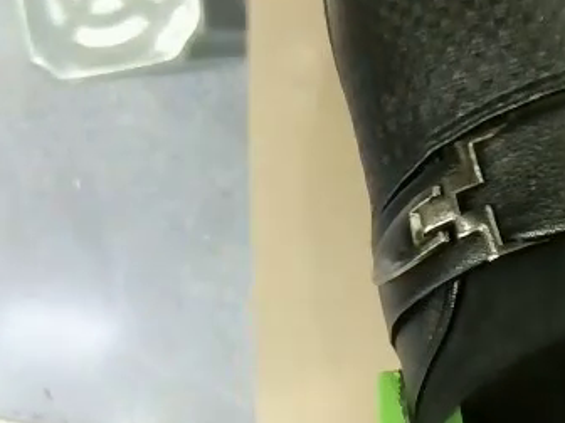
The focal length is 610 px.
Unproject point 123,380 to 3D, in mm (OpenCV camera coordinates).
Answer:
(-404, 419, 1463)

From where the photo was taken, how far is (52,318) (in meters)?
1.431

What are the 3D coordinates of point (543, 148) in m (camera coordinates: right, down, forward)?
(0.046, -0.012, 0.101)

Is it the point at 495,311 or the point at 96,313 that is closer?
the point at 495,311

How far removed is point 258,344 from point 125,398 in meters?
1.323

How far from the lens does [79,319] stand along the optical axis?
1.417 meters

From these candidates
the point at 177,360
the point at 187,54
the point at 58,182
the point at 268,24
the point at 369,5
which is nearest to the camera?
the point at 369,5

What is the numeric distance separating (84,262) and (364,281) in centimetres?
119.3

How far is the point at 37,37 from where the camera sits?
0.751 m

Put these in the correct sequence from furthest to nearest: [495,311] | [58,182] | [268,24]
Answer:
[58,182], [268,24], [495,311]

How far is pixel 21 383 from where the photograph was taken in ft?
5.034

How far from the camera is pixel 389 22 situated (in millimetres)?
126

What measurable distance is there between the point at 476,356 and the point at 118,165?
1213mm

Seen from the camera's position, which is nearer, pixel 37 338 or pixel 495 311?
pixel 495 311

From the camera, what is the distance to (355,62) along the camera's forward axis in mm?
135

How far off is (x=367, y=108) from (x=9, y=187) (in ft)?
4.427

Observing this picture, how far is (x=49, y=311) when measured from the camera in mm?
1424

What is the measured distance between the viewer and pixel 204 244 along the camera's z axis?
1.287 meters

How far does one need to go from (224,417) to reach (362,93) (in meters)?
1.433

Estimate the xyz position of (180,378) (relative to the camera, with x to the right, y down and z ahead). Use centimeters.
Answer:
(-25.0, 40.2, 143.1)

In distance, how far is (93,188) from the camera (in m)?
1.283

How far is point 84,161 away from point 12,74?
0.834ft

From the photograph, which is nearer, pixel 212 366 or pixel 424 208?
pixel 424 208
